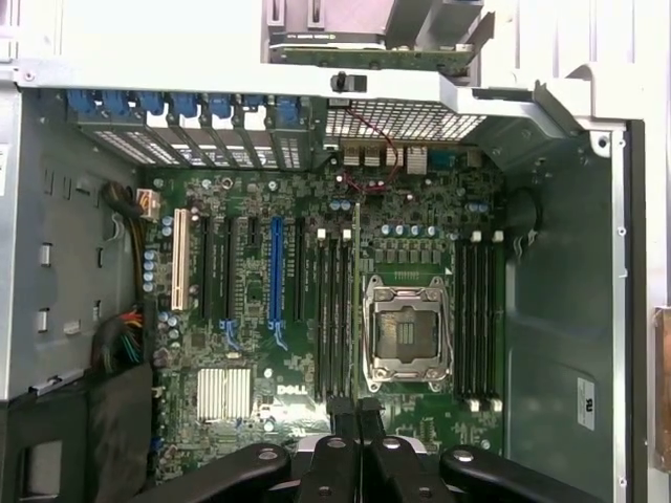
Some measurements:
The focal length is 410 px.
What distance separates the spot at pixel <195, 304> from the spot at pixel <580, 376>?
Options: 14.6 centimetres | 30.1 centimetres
30.1 centimetres

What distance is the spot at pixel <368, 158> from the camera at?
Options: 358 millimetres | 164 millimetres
358 millimetres

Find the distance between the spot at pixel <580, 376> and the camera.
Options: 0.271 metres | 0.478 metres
0.271 metres

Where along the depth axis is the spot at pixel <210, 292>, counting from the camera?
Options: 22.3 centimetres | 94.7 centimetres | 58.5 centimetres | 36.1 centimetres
36.1 centimetres

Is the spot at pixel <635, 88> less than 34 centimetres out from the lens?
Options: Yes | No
Yes

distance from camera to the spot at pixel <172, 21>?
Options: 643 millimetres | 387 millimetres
387 millimetres

